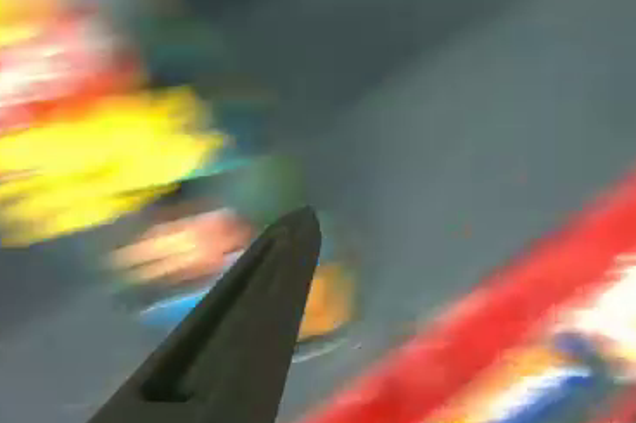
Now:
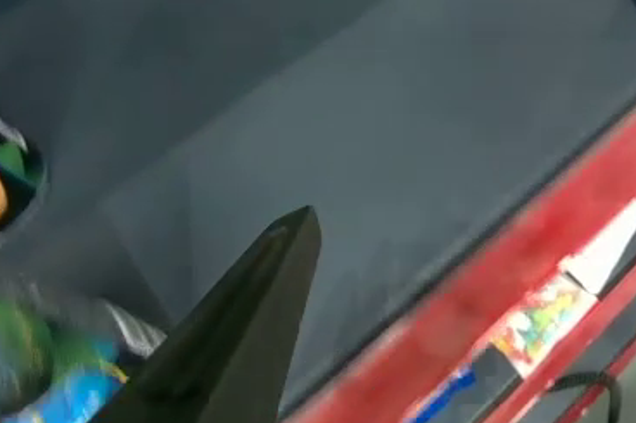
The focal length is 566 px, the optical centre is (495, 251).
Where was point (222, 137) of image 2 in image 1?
[398, 98]
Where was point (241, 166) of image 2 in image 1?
[412, 120]
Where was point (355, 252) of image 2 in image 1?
[504, 189]
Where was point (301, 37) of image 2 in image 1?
[468, 21]
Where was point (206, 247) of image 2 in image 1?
[380, 181]
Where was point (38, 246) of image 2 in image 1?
hidden
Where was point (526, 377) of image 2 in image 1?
out of view
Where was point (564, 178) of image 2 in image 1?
out of view
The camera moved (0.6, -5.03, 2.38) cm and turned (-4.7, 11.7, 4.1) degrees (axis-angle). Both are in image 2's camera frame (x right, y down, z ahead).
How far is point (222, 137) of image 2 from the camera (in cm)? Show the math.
Match in image 1: (398, 98)
Lens distortion: small
Without the rotation = (398, 98) rotated by (4.7, -11.7, -4.1) degrees = (255, 48)
Disparity in y = 48 − 137 = -89 px
Pixels from centre = 48 − 251 = -203 px
Depth = (focal length × move down − pixels from centre × move ahead) ÷ disparity = (566 × (-5.03) − (-203) × 2.38) ÷ (-89) = (-2846.98 − (-483.14)) ÷ (-89) = -2363.84 ÷ (-89) = 26.6 cm
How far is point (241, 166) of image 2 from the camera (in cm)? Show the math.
Match in image 1: (412, 120)
Lens distortion: small
Without the rotation = (412, 120) rotated by (4.7, -11.7, -4.1) degrees = (273, 72)
Disparity in y = 72 − 166 = -94 px
Pixels from centre = 72 − 251 = -179 px
Depth = (focal length × move down − pixels from centre × move ahead) ÷ disparity = (566 × (-5.03) − (-179) × 2.38) ÷ (-94) = (-2846.98 − (-426.02)) ÷ (-94) = -2420.96 ÷ (-94) = 25.8 cm
